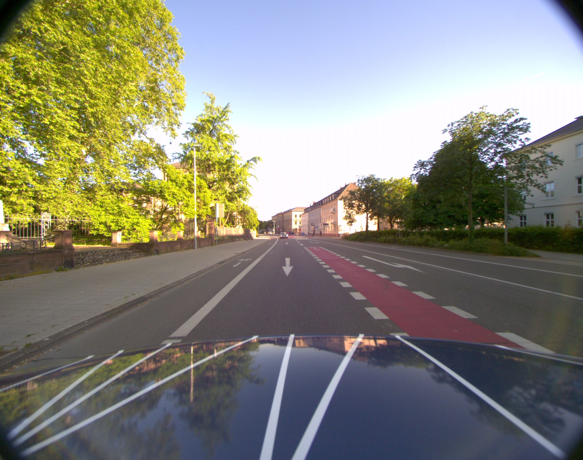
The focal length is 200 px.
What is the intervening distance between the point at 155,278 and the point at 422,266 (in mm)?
10772

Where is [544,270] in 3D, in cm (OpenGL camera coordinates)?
(1034, -157, -840)

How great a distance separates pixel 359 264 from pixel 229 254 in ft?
30.0

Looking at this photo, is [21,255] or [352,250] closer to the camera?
[21,255]

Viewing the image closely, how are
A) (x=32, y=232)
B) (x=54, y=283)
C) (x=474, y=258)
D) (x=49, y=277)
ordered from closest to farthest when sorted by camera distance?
(x=54, y=283) < (x=49, y=277) < (x=474, y=258) < (x=32, y=232)

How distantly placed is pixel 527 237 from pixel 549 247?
136 centimetres

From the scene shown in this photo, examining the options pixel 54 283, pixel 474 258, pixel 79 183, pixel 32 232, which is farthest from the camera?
pixel 32 232

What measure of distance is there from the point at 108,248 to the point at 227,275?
421 inches

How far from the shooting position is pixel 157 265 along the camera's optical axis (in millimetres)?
9572

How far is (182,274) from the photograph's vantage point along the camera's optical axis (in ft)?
25.8

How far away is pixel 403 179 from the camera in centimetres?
3978

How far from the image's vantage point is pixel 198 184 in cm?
1750

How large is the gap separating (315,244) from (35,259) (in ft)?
68.8

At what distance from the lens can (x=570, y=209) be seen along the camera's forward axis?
25.0 m

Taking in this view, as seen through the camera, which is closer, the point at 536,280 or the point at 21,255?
the point at 536,280

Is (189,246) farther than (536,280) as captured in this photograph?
Yes

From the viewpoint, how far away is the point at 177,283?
6.63 metres

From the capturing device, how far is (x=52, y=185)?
751 inches

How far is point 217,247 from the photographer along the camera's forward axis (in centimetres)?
1983

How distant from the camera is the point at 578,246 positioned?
513 inches

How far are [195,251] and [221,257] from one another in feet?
15.1

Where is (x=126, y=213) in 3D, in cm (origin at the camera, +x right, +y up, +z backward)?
(-1199, 134, -1480)

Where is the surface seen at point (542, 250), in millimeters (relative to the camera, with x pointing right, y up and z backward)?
(18050, -1292, -14777)
